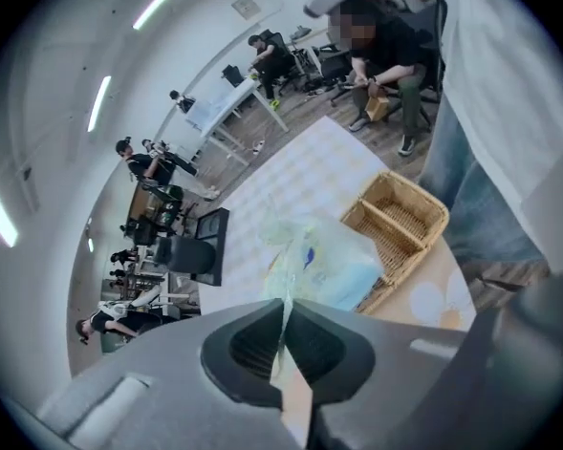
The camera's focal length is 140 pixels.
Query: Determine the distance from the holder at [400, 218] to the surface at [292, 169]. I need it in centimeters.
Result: Somewhere around 32.9 cm.
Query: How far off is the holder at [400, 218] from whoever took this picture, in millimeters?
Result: 230 mm or so.
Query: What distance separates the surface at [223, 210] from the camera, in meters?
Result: I'd say 0.561 m.
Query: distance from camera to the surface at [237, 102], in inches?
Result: It's roughly 49.6 in from the lens.
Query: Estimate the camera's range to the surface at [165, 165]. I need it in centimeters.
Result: Its depth is about 163.6 cm.
